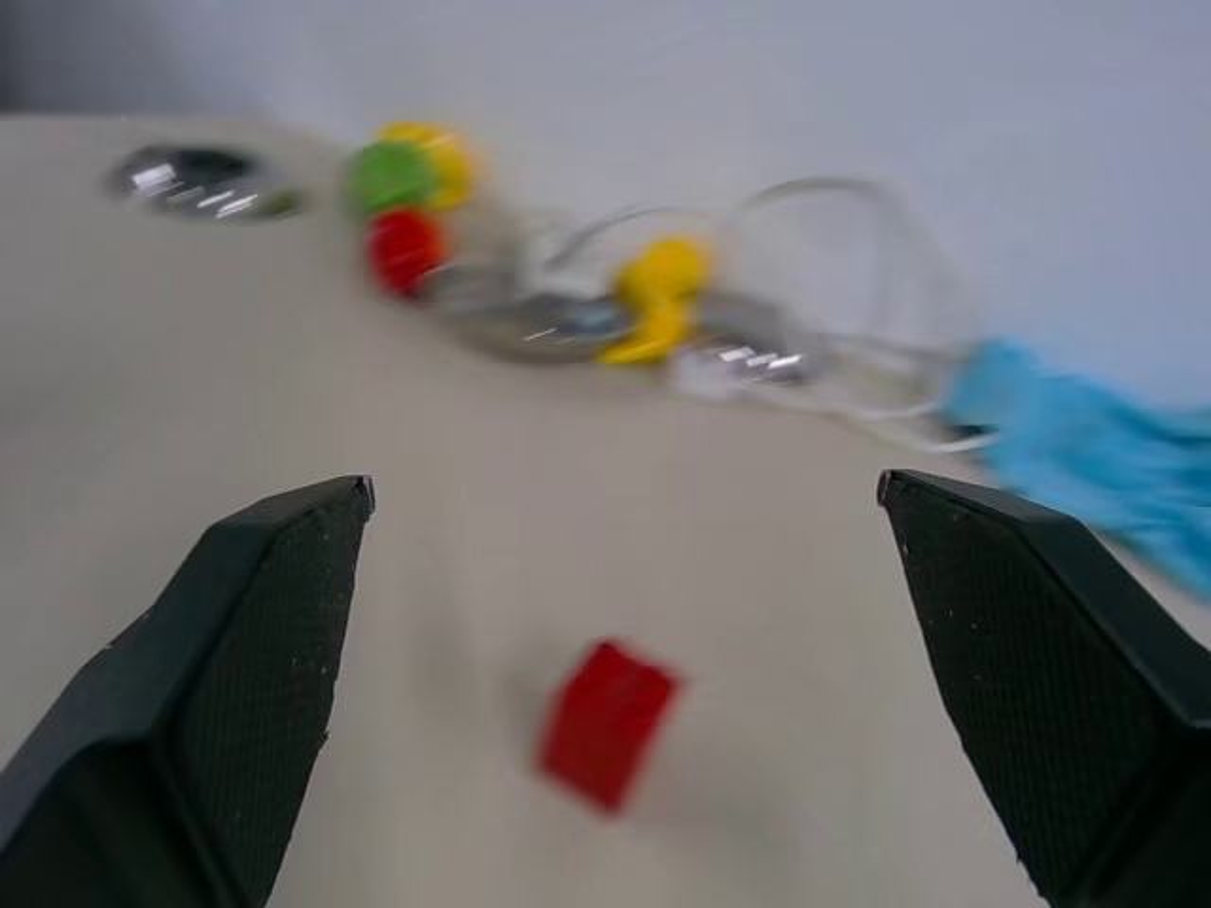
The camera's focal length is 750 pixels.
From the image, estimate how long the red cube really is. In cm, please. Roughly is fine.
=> That's around 5 centimetres.
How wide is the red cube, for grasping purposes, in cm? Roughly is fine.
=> I'd say 3 centimetres.
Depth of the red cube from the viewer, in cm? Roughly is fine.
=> Close to 21 centimetres.
